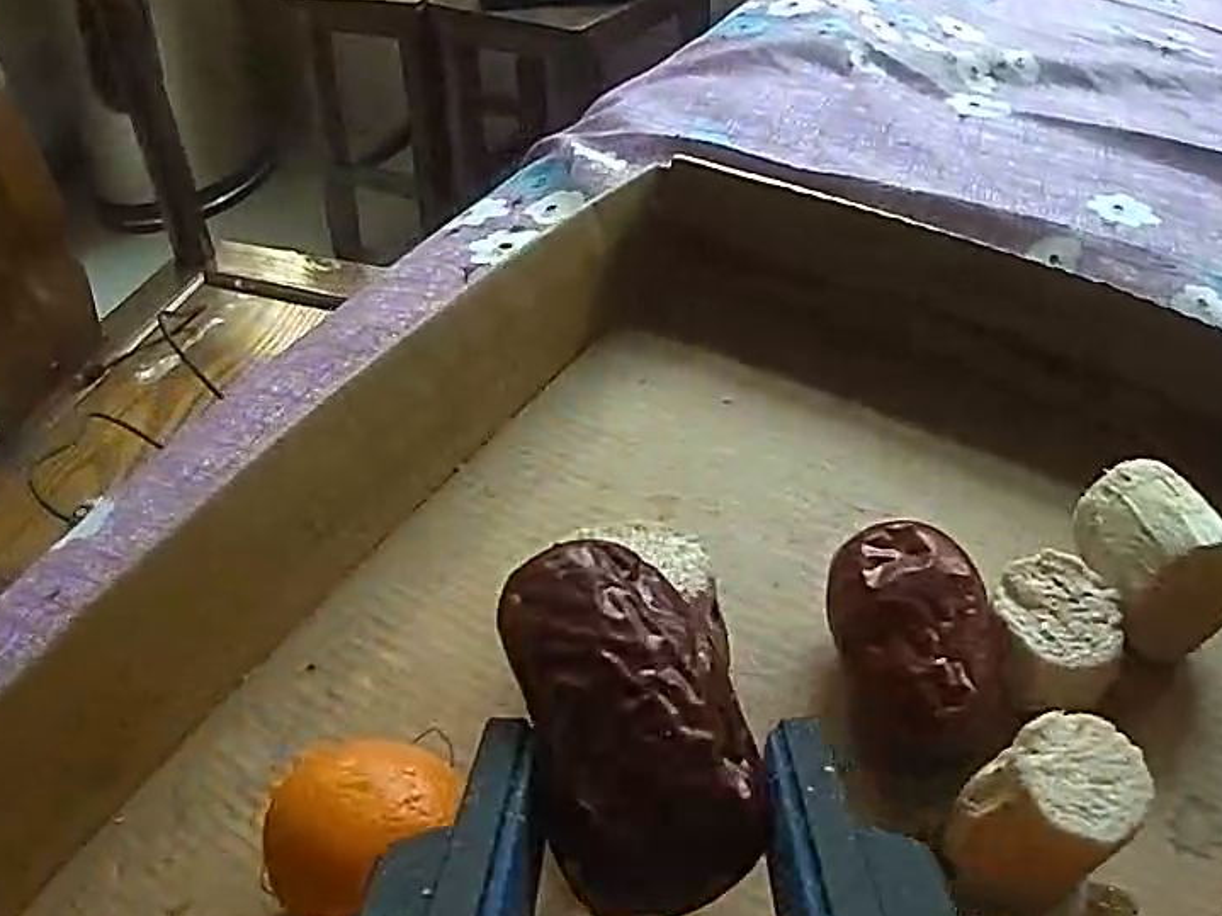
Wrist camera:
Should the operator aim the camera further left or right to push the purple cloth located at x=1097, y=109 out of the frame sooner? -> Left.
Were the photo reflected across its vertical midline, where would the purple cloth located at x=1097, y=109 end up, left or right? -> Left.
